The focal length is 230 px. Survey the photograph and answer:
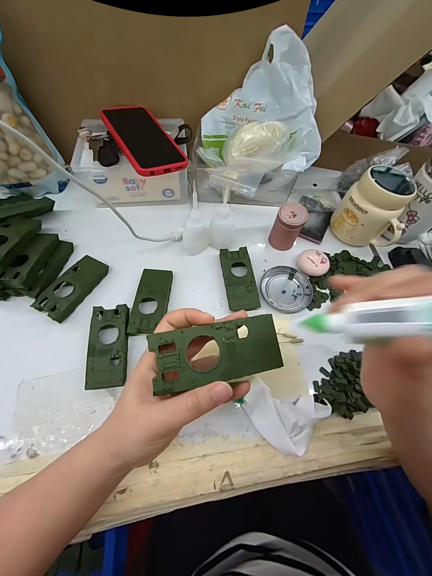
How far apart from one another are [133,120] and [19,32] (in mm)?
199

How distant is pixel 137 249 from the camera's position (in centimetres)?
39.6

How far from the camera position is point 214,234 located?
0.38 m

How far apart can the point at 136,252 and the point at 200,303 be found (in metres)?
0.14

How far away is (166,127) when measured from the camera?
1.336ft

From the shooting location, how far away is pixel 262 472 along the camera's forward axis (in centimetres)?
26.0

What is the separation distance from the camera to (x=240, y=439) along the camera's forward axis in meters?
0.27

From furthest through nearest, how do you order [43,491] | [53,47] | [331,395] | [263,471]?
[53,47] > [331,395] > [263,471] > [43,491]

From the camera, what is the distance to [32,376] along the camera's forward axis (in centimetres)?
29.6

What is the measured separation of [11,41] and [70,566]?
80.3cm

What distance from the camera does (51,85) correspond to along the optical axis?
1.297 feet

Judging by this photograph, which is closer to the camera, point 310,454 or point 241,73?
point 310,454

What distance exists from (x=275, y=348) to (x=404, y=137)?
531mm

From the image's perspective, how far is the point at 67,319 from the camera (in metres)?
0.33

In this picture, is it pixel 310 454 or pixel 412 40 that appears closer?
pixel 310 454

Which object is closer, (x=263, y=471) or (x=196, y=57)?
(x=263, y=471)

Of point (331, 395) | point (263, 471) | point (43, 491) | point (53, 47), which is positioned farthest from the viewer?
point (53, 47)

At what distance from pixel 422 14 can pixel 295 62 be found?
163 millimetres

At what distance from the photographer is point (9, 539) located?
17.0cm

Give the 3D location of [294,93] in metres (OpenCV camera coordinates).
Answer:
(0.129, -0.317, 0.380)

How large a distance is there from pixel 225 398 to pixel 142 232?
1.180 ft

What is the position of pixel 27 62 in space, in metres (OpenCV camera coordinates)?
(-0.303, -0.362, 0.375)

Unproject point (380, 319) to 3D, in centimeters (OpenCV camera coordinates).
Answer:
(8.6, 1.6, 12.1)
